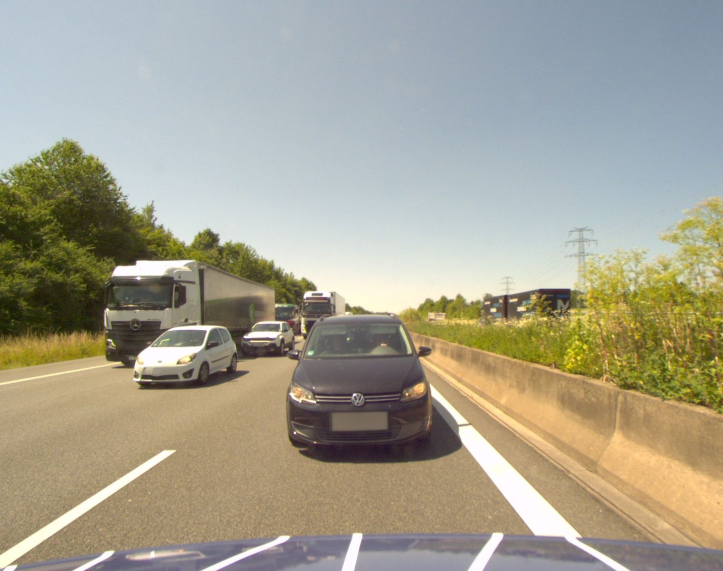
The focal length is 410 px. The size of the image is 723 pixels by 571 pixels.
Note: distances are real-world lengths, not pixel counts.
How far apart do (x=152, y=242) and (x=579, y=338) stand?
128ft

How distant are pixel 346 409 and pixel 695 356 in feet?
10.6

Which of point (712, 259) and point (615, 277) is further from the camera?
point (615, 277)

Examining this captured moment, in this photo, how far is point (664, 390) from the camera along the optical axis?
143 inches

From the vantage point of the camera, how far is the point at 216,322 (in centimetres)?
1830

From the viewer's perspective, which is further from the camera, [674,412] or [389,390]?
[389,390]

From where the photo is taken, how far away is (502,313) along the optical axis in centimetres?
4377

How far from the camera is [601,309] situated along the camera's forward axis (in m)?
4.54

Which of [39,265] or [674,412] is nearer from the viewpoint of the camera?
[674,412]

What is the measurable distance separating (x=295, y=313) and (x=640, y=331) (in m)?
37.2

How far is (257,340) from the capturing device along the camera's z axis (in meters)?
17.5

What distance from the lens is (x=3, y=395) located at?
9852 mm

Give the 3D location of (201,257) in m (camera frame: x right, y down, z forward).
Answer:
(-20.41, -3.45, 53.37)

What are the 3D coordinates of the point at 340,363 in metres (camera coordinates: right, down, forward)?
(-0.33, 1.25, 6.46)

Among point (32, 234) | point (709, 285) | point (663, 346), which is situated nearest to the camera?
point (709, 285)

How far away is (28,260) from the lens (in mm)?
22572

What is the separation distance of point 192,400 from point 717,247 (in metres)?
8.91

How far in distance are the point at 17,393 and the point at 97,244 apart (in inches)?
983

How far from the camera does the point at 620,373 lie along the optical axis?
422cm

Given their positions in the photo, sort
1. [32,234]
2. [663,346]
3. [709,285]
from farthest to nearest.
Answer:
[32,234] > [663,346] > [709,285]

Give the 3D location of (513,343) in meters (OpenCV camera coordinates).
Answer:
(3.20, 1.23, 8.67)

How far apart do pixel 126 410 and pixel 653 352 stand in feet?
28.3

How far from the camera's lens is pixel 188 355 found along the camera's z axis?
32.7 feet
